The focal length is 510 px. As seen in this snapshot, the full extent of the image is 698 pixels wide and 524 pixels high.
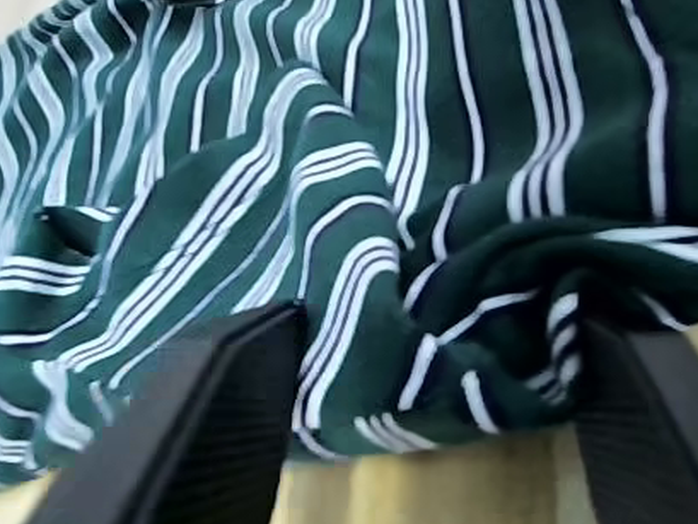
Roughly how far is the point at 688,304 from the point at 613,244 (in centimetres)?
1.7

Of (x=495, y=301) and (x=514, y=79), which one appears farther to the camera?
(x=514, y=79)

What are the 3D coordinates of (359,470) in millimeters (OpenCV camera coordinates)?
(2, 45, 109)

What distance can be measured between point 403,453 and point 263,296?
61mm

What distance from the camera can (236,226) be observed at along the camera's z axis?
169 mm

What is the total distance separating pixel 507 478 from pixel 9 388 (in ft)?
0.57

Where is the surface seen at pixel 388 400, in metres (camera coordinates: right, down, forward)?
(0.008, 0.028, 0.102)

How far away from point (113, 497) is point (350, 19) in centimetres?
16.3

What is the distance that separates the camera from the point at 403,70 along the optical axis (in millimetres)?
154

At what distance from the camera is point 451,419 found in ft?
0.32

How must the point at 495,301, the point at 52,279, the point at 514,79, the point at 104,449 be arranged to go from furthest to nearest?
the point at 52,279, the point at 514,79, the point at 495,301, the point at 104,449

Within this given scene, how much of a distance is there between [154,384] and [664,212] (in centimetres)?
9.3

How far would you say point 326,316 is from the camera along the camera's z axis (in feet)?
0.37

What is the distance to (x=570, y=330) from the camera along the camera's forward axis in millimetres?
84

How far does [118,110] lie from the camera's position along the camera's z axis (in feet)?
0.80

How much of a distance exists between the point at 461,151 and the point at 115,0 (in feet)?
0.72

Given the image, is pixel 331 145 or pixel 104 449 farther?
pixel 331 145

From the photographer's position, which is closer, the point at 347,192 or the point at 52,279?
the point at 347,192

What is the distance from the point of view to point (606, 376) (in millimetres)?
73

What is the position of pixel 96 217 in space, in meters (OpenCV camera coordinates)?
(-0.097, -0.017, 0.210)

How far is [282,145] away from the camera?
6.70 inches

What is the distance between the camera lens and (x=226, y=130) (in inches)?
7.68

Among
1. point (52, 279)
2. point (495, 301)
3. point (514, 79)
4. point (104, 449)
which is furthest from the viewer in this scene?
point (52, 279)
